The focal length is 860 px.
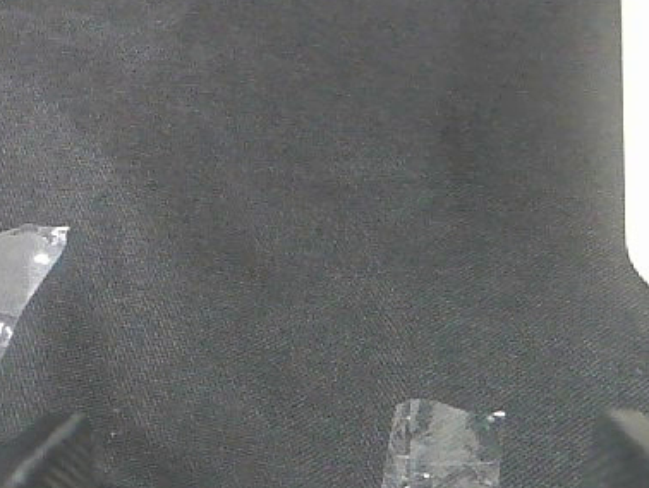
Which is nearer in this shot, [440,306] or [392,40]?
[440,306]

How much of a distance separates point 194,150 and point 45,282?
9.7 centimetres

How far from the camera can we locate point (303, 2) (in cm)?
48.5

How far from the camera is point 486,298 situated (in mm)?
375

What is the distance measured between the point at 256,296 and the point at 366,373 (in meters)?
0.061

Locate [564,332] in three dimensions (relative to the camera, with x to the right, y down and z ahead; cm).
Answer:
(10.2, 3.8, 36.4)

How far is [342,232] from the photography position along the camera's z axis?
1.302ft

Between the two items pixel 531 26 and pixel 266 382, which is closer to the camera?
pixel 266 382

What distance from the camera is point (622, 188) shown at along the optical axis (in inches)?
16.02

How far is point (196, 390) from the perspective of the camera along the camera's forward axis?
0.354 meters

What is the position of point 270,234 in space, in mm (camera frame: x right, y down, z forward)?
(-25, -4, 397)

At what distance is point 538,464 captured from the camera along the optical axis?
0.333 m

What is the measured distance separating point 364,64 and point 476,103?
64 mm

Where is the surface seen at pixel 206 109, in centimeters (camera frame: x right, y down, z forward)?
(-6.0, -6.9, 44.1)

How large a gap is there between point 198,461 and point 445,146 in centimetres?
19.3

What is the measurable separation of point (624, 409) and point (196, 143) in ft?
0.767

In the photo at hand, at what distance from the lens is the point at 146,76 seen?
0.455 meters

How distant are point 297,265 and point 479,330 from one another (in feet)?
0.282

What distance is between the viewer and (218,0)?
488 mm

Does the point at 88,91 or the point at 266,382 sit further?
the point at 88,91

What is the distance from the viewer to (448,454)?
13.24 inches
